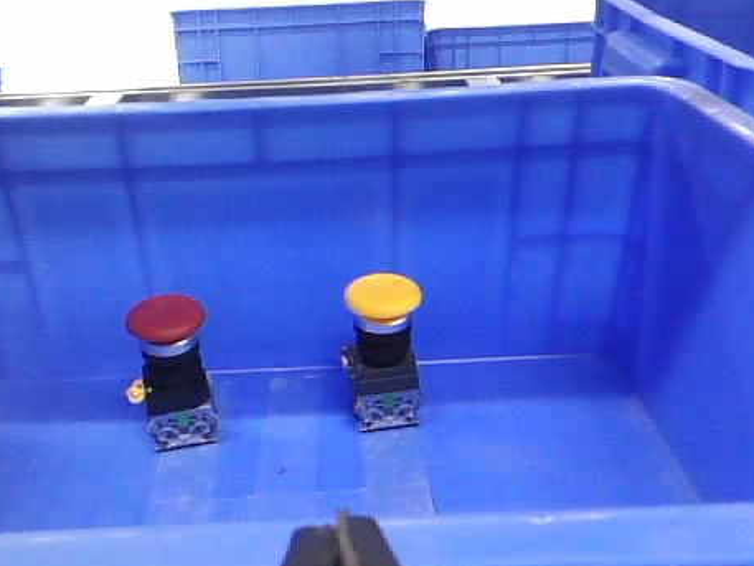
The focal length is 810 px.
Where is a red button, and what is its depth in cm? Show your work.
Position in the image: (164, 319)
Opposite edges: (126, 320), (205, 320)
Apparent span = 205 - 126 = 79 px
Physical span: about 3.7 cm
Distance = focal length * physical span / apparent span = 810 * 3.7 / 79 = 37.9 cm
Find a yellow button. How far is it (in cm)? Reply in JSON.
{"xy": [383, 296], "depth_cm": 38.8}
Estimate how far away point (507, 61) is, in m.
1.288
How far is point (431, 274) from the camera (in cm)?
43.8
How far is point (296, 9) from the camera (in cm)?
110.3
